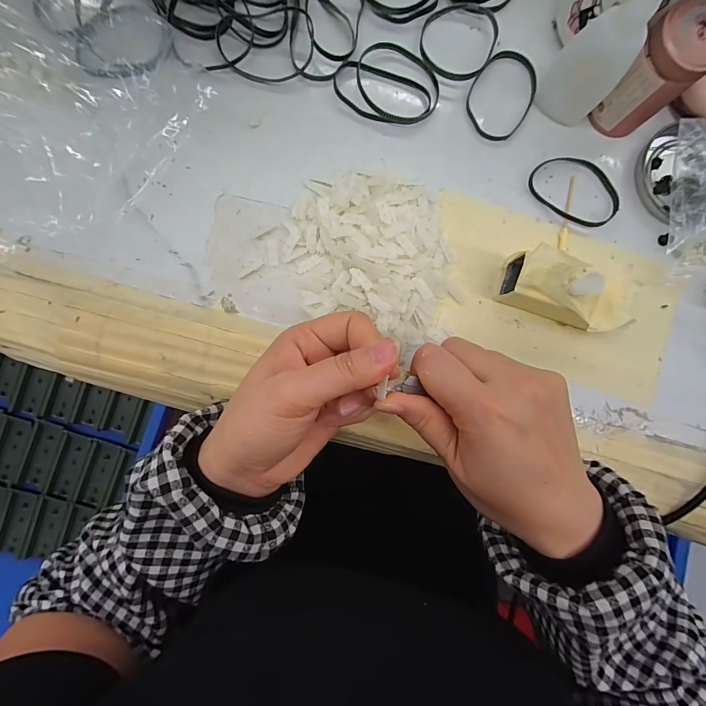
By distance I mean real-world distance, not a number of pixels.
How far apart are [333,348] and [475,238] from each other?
0.150 metres

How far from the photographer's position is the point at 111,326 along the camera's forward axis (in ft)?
0.804

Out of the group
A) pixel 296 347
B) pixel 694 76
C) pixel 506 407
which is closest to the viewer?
pixel 506 407

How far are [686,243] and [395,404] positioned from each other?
26.5 cm

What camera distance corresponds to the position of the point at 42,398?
52.1 centimetres

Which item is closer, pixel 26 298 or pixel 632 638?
pixel 632 638

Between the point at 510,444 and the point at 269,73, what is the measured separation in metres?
0.300

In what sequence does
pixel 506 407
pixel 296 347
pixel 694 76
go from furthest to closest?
pixel 694 76
pixel 296 347
pixel 506 407

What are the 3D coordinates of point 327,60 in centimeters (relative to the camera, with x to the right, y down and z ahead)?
(-1.9, -21.4, 25.6)

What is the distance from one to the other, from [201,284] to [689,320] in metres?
0.376

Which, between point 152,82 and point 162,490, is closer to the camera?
point 162,490

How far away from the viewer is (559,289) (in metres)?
0.233

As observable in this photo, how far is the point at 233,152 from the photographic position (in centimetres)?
25.9

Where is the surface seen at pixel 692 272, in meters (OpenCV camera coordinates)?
(0.257, -0.061, 0.264)

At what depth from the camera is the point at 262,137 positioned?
262 millimetres

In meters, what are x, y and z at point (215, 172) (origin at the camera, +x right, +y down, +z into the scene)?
(-0.102, -0.134, 0.259)

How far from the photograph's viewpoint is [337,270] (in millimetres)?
255

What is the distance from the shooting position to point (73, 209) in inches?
9.55

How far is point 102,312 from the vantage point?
24.6 centimetres

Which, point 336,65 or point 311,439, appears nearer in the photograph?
point 311,439

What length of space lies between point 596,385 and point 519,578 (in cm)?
15.6

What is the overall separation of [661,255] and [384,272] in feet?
0.695

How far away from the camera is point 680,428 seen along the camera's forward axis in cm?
27.4
